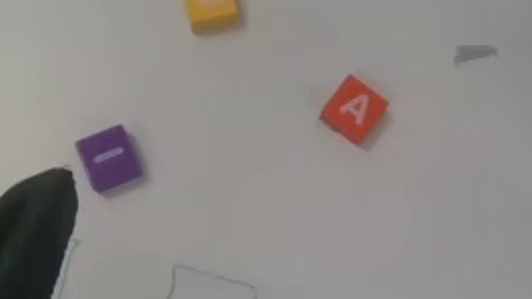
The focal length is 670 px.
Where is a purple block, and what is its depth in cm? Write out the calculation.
Pixel: (112, 163)
Edge pixels: (98, 132), (120, 183)
Apparent size = √((120 − 98)² + (183 − 132)²) = 56 px
Actual size ≈ 3.2 cm
Distance from the camera = focal length × actual size / apparent size = 670 × 3.2 / 56 = 38.3 cm
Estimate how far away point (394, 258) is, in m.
0.404
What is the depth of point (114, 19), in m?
0.416
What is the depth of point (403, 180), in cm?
41.2
